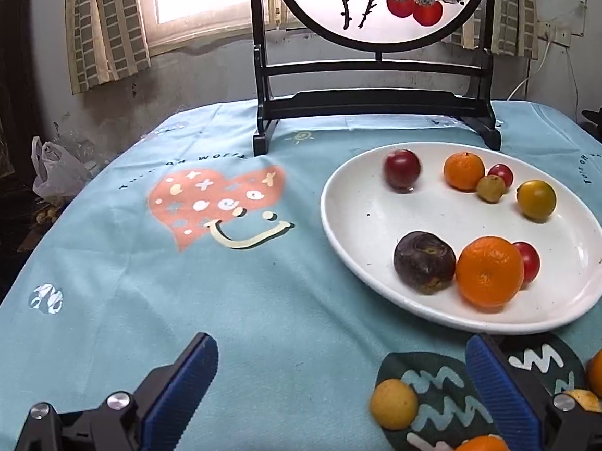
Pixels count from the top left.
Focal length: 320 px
Prompt: To hold on to the dark passion fruit at (x=422, y=259) with a single half-width crop, which side should I cut away, left or right?
Response: Left

Prompt: Which half of the photo, left or right, would you crop off to get rid of the small orange at (x=489, y=265)?
Response: Right

